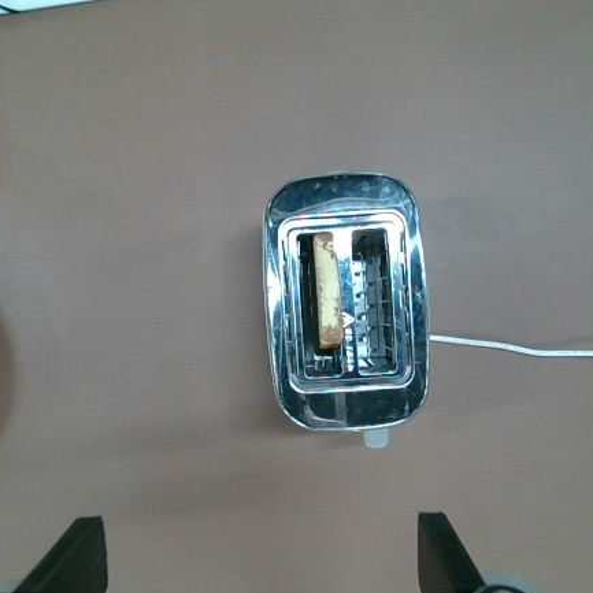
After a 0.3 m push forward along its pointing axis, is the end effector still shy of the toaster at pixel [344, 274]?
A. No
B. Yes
B
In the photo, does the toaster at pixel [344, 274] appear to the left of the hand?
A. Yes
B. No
B
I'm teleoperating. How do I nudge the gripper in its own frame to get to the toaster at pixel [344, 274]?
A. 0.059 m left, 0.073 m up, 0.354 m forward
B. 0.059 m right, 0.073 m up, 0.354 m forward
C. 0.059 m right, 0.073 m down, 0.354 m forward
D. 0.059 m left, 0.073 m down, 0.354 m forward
B
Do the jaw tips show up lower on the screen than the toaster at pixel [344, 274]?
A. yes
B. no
A
